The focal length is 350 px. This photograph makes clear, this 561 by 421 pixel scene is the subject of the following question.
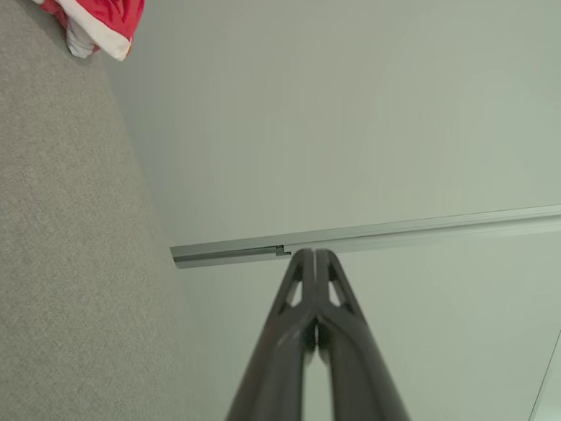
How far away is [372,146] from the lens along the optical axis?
73.0cm

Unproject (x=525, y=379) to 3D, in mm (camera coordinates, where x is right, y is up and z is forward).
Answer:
(814, -562, 1043)

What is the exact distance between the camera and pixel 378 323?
0.928m

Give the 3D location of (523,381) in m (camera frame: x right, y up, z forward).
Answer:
(0.811, -0.572, 1.048)

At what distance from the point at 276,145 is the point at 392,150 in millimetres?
243

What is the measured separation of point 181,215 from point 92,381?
1.790ft

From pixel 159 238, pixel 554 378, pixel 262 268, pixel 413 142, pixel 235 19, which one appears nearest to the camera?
pixel 159 238

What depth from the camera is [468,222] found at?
80.2 centimetres

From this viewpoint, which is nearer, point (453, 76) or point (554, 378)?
point (453, 76)

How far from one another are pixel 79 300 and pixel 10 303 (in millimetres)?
58

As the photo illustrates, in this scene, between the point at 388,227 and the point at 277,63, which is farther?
the point at 388,227

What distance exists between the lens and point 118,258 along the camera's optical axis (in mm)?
319

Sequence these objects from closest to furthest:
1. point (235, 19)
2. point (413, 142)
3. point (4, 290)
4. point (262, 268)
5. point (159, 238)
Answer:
point (4, 290) < point (159, 238) < point (235, 19) < point (413, 142) < point (262, 268)

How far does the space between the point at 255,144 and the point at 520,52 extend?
0.554 m

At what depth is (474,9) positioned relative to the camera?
62.9cm

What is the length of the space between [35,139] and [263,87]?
0.490 metres

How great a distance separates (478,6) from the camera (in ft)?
2.058

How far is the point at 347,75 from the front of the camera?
2.209 ft

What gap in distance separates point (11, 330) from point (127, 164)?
0.703 ft

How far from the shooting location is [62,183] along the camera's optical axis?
0.263m

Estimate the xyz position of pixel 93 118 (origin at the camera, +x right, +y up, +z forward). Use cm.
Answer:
(-15.9, 7.9, 32.5)

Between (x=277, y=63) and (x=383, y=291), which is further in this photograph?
(x=383, y=291)

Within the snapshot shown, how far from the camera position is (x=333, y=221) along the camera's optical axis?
79.9 cm
